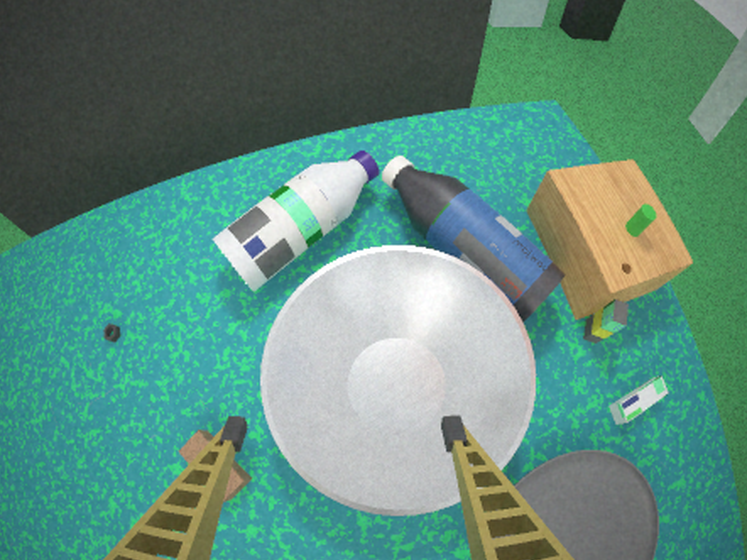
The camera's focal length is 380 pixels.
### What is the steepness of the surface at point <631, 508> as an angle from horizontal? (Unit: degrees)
19

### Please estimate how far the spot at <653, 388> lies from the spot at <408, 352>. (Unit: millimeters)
228

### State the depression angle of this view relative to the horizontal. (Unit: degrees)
66

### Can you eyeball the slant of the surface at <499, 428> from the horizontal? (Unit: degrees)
52

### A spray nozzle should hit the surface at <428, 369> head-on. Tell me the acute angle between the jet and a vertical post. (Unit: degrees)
0

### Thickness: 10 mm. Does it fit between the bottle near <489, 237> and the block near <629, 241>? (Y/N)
Y

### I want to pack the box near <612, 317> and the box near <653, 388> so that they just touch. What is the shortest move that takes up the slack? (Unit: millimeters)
57

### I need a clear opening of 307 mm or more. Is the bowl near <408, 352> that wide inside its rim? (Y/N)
N

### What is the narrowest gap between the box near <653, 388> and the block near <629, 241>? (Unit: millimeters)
80

